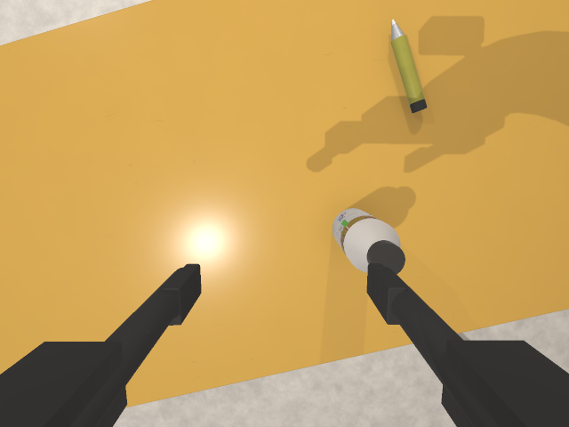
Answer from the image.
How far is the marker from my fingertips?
12.6 in.
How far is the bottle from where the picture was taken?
11.1 in.
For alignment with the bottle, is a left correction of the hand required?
Nope.
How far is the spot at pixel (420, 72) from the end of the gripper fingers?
13.5 in.
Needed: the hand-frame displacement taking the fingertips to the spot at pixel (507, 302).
Right: 12.3 in; down: 4.9 in; forward: 8.9 in.
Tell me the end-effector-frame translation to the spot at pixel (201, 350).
Left: 4.7 in; down: 8.0 in; forward: 9.2 in.
